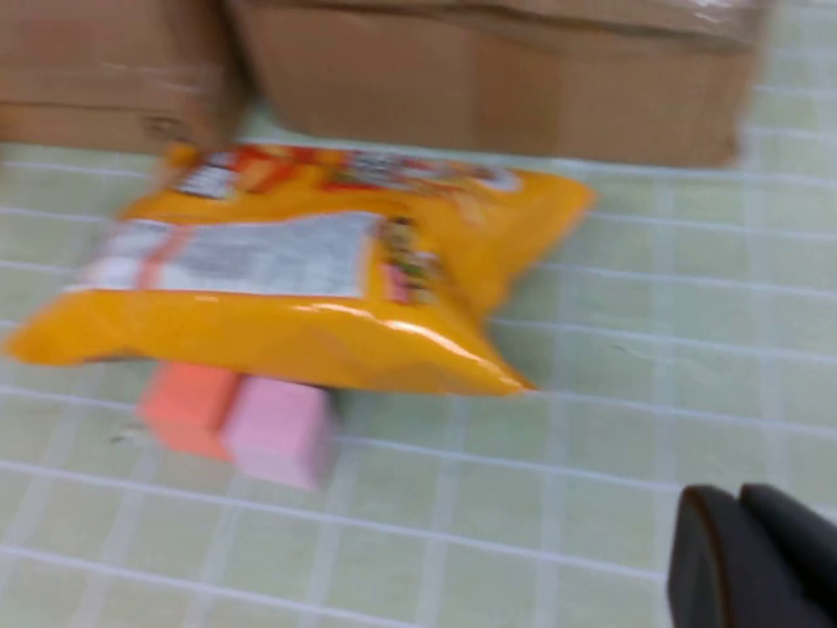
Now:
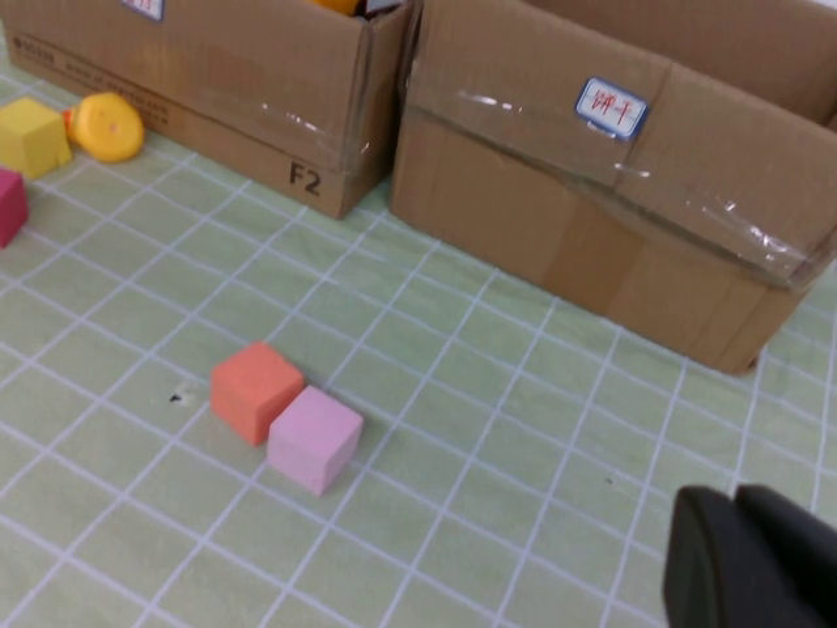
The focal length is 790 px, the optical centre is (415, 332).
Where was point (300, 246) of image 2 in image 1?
hidden
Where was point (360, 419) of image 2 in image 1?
[319, 393]
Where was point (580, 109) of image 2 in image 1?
out of view
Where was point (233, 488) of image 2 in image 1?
[216, 519]
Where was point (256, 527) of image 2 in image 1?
[255, 552]
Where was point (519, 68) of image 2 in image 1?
out of view
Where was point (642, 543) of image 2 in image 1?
[674, 404]
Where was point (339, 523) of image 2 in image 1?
[342, 513]
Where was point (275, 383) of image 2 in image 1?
[212, 394]
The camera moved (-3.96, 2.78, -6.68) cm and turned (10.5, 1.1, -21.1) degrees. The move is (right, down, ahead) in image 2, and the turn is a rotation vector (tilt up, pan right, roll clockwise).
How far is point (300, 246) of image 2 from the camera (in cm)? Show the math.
Same point in image 1: hidden, so can't triangulate
Depth ≈ 54.0 cm
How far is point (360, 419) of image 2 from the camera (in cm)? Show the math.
Same point in image 1: (319, 393)
Lens distortion: small
Without the rotation = (319, 393) rotated by (-10.5, -1.1, 21.1) degrees = (258, 496)
Shift in x = 258 - 360 = -102 px
Pixels from centre = 258 - 415 = -157 px
Depth = (focal length * move right - pixels from centre * move ahead) / shift = (790 * (-3.96) - (-157) * (-6.68)) / (-102) = (-3128.4 - 1048.76) / (-102) = -4177.16 / (-102) = 41.0 cm
